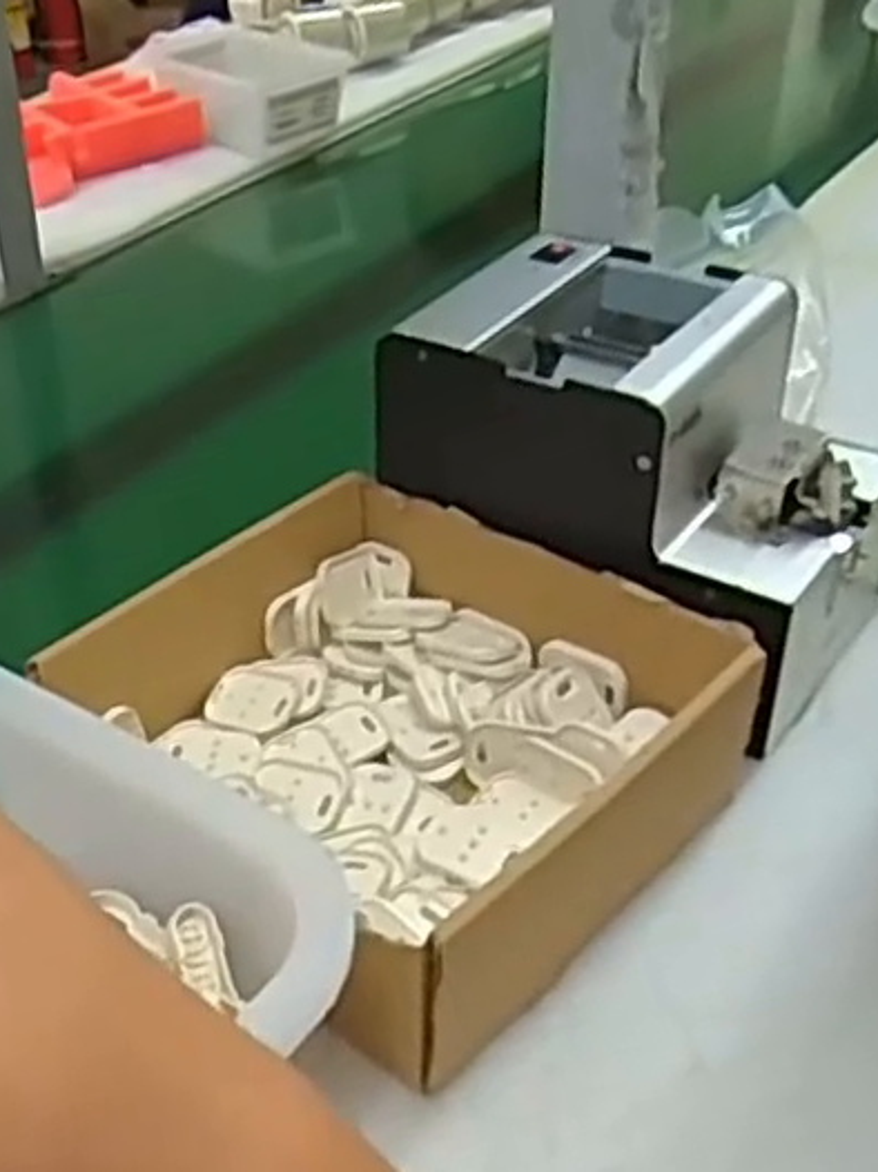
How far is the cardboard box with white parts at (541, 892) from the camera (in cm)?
52.6
